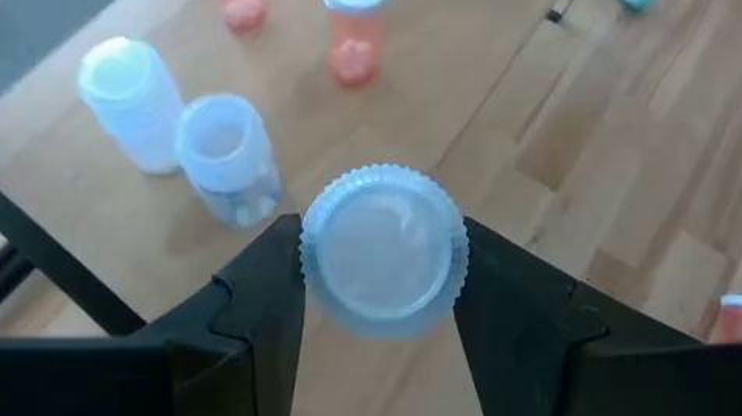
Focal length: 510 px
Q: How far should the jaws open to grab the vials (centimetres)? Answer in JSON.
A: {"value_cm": 3}
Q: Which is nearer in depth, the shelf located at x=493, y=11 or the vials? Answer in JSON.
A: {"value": "vials"}
